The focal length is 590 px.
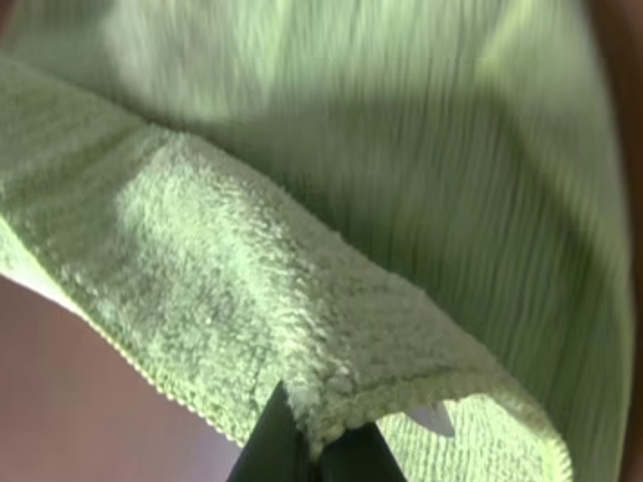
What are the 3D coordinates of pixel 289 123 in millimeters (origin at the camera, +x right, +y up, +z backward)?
(-11, 40, -196)

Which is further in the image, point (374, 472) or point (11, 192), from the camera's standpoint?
point (11, 192)

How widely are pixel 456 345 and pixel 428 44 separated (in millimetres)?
98

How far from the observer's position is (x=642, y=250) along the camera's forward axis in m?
0.142

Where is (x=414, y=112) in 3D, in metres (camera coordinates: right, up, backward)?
(0.027, 0.038, -0.172)

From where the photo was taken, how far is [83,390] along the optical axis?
10.18 inches

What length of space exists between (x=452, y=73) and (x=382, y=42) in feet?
0.083

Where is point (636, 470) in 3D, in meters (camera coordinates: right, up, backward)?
(0.075, -0.055, -0.145)

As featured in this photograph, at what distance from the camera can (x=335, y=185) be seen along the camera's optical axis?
187mm

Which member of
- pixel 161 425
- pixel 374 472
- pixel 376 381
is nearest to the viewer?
pixel 374 472

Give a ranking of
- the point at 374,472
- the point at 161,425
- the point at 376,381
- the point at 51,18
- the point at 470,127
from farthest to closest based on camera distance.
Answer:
the point at 51,18, the point at 161,425, the point at 470,127, the point at 376,381, the point at 374,472

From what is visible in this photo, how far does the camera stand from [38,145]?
0.211 meters

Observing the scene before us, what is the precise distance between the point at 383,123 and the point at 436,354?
9.4 centimetres

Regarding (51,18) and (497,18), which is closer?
(497,18)

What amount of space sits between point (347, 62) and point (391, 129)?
0.089ft

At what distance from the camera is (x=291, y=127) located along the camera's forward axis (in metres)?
0.196

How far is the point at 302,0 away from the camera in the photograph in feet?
0.629

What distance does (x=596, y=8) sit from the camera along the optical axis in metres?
0.145

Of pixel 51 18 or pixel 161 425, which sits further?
pixel 51 18

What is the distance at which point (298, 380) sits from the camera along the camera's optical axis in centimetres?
8.9

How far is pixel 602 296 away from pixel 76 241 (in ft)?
0.526

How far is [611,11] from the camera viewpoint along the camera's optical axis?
0.469ft

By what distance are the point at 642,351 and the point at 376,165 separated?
86 millimetres
